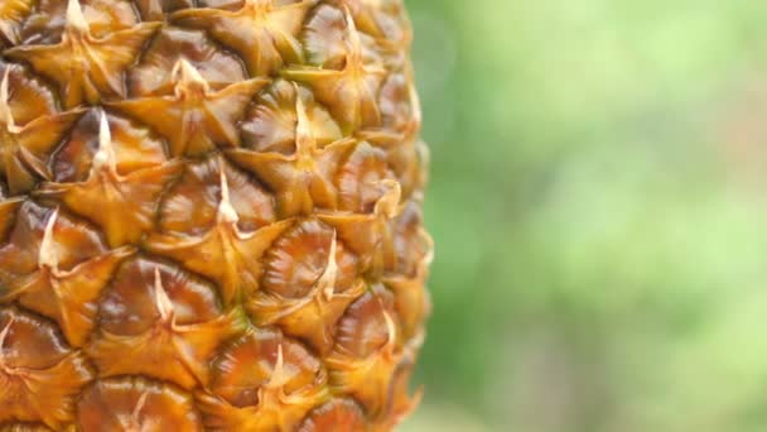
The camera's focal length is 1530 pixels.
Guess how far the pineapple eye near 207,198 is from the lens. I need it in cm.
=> Somewhere near 31.6 cm.
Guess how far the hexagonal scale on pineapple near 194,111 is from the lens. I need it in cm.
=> Somewhere near 31.4 cm.
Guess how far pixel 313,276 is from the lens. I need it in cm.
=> Somewhere near 32.7 cm.
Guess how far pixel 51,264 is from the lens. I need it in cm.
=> Somewhere near 30.7 cm.
